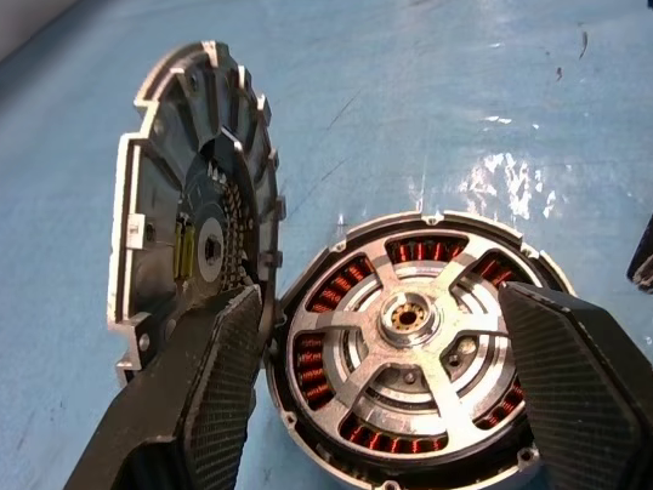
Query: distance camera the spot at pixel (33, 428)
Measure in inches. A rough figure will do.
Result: It's 8 in away.
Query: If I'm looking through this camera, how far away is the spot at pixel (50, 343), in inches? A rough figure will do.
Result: That's 9 in.
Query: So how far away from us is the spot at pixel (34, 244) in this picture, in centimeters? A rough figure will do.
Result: Depth: 28 cm.
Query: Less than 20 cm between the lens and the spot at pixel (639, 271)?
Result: yep
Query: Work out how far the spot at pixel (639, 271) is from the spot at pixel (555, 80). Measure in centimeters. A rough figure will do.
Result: Around 17 cm, point to point.
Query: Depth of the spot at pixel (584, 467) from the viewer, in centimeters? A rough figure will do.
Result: That's 7 cm.
